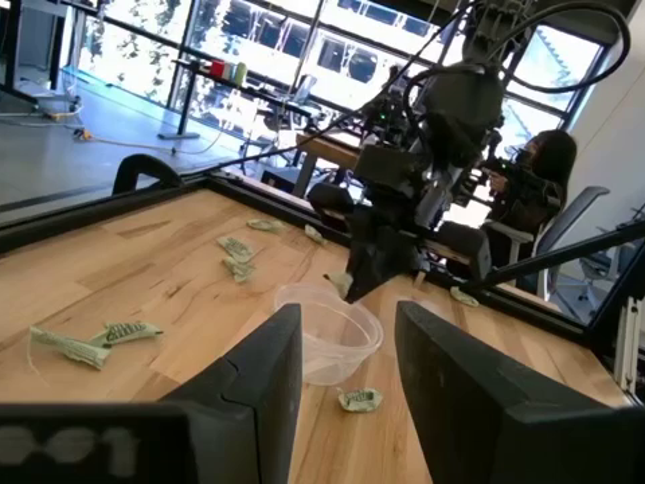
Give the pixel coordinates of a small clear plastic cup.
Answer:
(324, 344)

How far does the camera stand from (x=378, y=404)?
38.3 cm

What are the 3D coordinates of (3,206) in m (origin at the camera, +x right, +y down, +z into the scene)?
(-1.695, -0.189, 2.257)

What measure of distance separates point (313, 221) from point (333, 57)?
364.1cm

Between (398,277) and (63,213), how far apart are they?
490 mm

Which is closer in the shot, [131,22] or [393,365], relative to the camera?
[393,365]

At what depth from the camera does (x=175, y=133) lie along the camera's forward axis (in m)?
4.394

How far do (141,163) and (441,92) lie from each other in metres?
0.492

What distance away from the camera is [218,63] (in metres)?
4.060

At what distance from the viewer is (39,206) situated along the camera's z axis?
2.408 m

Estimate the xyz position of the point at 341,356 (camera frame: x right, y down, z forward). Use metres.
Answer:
(0.016, 0.095, 0.358)

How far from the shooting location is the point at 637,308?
2.309 feet

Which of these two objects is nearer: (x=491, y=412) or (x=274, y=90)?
(x=491, y=412)

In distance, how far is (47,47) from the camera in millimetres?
4266

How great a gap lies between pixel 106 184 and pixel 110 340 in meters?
3.071

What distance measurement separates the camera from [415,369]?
0.090 meters

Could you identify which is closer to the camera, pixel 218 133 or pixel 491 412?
pixel 491 412

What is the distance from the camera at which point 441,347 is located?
0.258 feet
